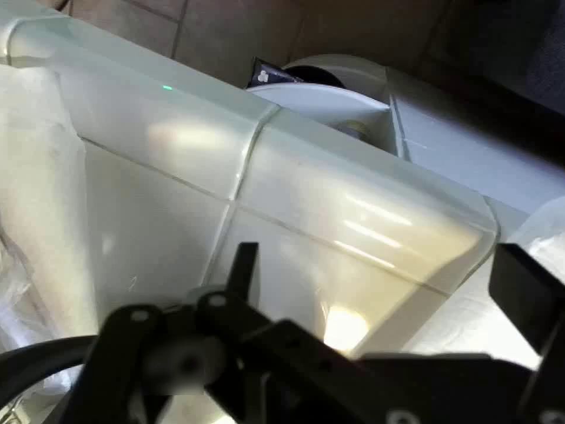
**Which lies at a shorter distance from the camera: the spot at pixel (487,216) or the spot at pixel (411,54)?**
the spot at pixel (487,216)

**i need the depth for the spot at pixel (424,394)**
8.4 centimeters

**Estimate how far from the lens the spot at pixel (90,271) is.**
31.8 centimeters

**What's the z-distance of the spot at pixel (282,274) from the camera?**
29.4 centimeters

**The spot at pixel (470,342) is less than 10 centimeters from camera, true?**
no

**I want to know how far the spot at pixel (226,271) is from the spot at pixel (424,394).**
22.8 centimeters

**So how far away from us is the spot at pixel (226,271) in this picture?**
30.3 centimeters

